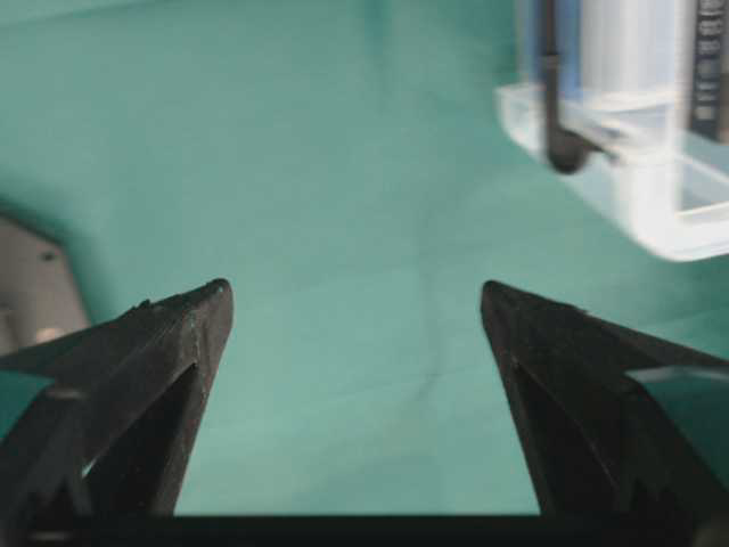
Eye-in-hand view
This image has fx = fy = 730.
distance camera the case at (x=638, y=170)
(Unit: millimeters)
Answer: ~240 millimeters
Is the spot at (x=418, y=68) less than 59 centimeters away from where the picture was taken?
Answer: Yes
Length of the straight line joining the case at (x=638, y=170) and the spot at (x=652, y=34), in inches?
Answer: ~1.7 inches
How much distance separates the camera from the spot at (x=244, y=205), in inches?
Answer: ~15.3 inches
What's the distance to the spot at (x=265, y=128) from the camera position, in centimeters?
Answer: ~37.4 centimeters
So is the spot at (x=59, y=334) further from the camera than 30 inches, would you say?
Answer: No
